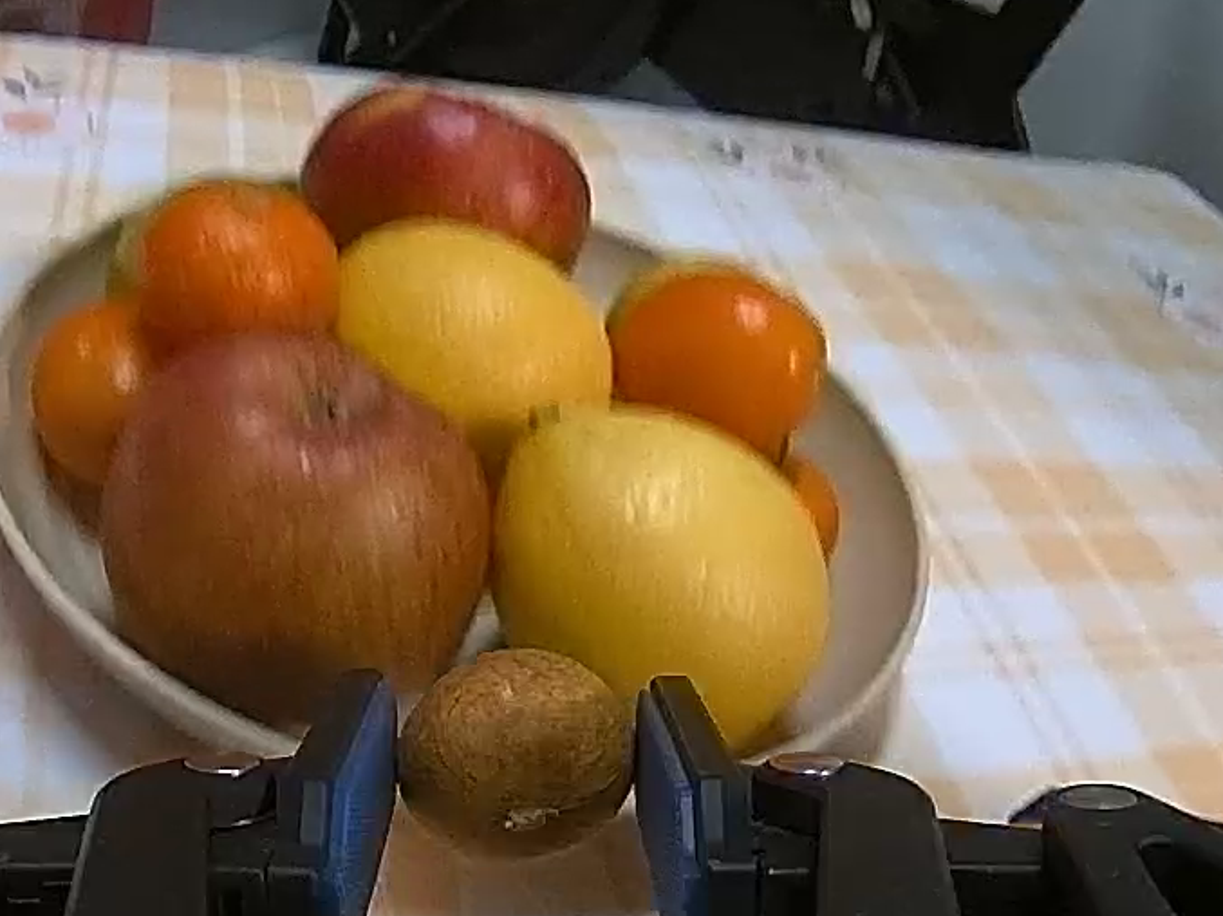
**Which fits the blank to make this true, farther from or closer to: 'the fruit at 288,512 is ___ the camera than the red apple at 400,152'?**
closer to

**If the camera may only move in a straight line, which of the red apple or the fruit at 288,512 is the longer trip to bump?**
the red apple

